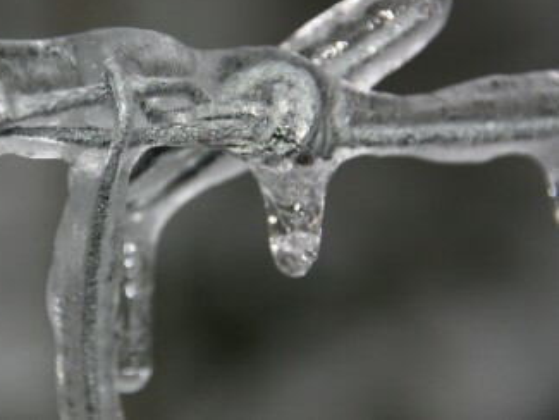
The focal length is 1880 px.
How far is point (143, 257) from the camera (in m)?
0.271
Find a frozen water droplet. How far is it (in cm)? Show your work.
Pixel: (294, 212)
Edge pixels: (293, 167), (294, 276)
Size in the image = √((294 - 293)² + (276 - 167)²) = 109 px
Physical size ≈ 1.4 cm
Depth = focal length × physical size / size in the image = 1880 × 1.4 / 109 = 24.1 cm
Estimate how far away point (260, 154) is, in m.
0.234
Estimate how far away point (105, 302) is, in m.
0.229
